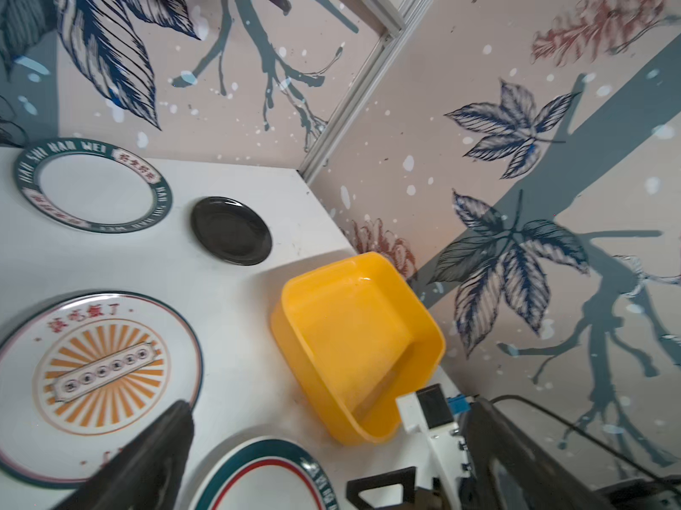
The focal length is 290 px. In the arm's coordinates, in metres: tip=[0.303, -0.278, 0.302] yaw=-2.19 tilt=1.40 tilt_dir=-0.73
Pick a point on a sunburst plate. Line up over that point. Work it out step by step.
Sunburst plate: at (90, 379)
Where the gripper would land: below the image
Offset right in the image ≈ -0.099 m
Offset up in the image ≈ 0.110 m
Image right, in the arm's axes = (cos(yaw), sin(yaw)) = (cos(-2.19), sin(-2.19)) = (-0.580, -0.814)
Image up, in the arm's axes = (-sin(yaw), cos(yaw)) = (0.814, -0.580)
Move = offset right × image right + offset up × image up = -0.099 × (-0.580, -0.814) + 0.110 × (0.814, -0.580) = (0.147, 0.017) m
Target = tip + move = (0.303, -0.278) + (0.147, 0.017) = (0.450, -0.261) m
Length of the move = √(0.147² + 0.017²) = 0.148 m
Lined up before moving (within 0.02 m)? 0.148 ≥ 0.02, so no
